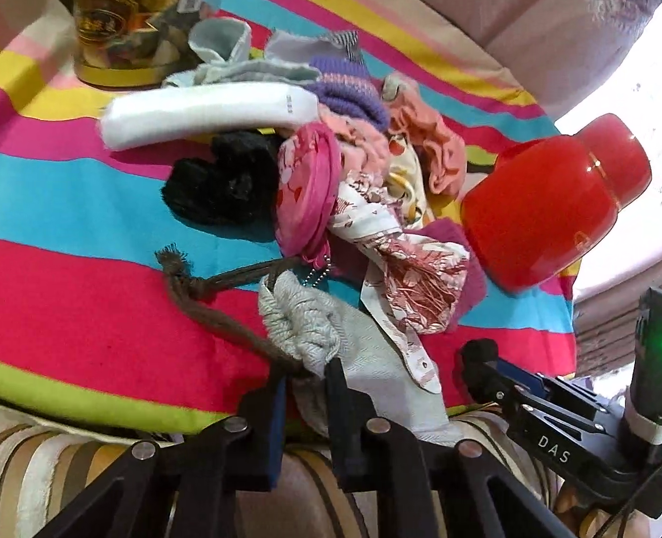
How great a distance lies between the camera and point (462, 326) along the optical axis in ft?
0.780

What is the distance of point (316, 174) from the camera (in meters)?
0.131

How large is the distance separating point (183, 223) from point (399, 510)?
16.6cm

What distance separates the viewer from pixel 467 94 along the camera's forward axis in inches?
19.82

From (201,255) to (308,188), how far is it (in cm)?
7.0

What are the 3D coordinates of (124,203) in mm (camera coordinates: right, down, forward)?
(-116, -39, 143)

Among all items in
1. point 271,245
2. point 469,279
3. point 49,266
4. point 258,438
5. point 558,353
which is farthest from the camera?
point 558,353

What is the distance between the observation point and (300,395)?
12.3 cm

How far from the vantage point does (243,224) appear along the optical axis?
6.95 inches

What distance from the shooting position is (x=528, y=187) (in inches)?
9.43

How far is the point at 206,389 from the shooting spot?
127mm

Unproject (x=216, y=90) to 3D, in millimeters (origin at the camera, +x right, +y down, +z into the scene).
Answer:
(-67, -111, 155)

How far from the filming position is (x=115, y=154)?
15.1cm

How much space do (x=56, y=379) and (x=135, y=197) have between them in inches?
4.34

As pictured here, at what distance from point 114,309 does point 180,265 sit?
0.135 ft

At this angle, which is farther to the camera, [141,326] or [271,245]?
[271,245]

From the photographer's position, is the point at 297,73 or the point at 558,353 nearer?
the point at 297,73

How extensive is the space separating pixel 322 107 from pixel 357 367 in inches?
6.72

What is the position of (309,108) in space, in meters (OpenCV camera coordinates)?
(-0.012, -0.098, 0.168)

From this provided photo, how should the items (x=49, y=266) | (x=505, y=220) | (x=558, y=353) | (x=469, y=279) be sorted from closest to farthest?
(x=49, y=266) → (x=469, y=279) → (x=505, y=220) → (x=558, y=353)

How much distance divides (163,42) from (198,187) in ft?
0.490

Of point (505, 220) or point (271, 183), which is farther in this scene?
point (505, 220)

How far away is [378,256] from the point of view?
0.150m
